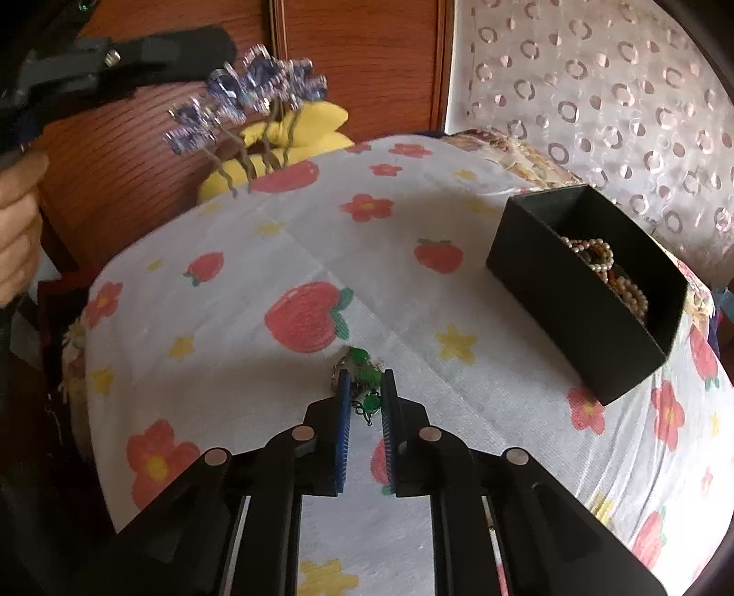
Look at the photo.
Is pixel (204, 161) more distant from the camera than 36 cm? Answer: yes
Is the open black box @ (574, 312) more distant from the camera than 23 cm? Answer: no
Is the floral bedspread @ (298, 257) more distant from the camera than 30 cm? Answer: no
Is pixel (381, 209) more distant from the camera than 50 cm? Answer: no
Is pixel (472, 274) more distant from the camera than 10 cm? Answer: yes
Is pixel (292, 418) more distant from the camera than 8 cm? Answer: yes
